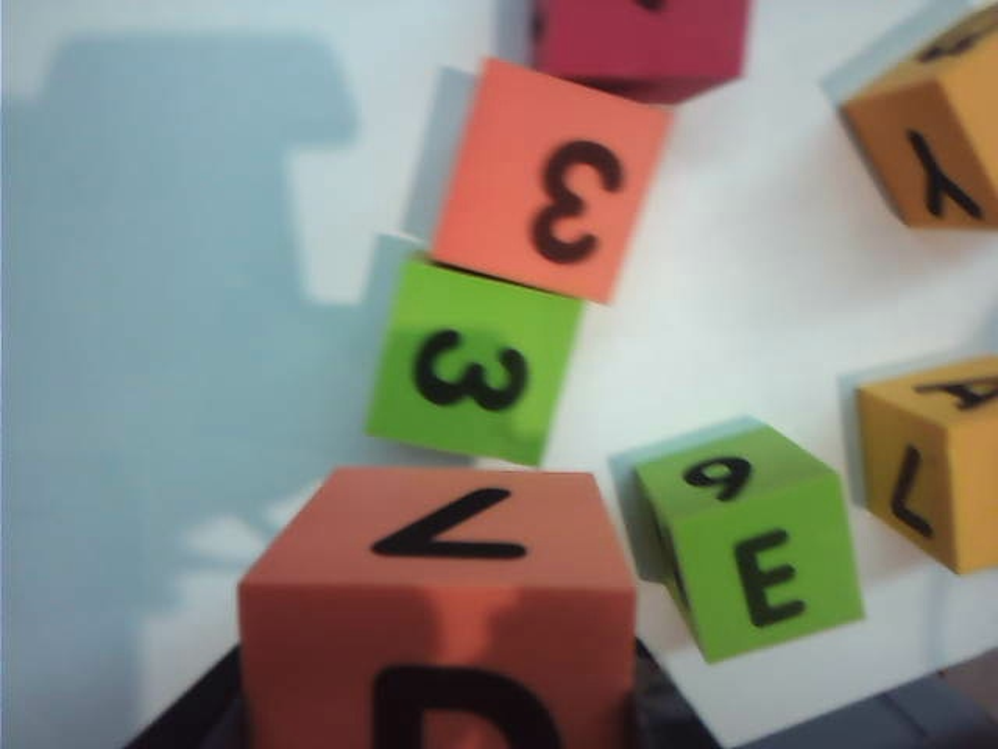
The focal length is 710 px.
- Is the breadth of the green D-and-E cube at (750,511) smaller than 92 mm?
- Yep
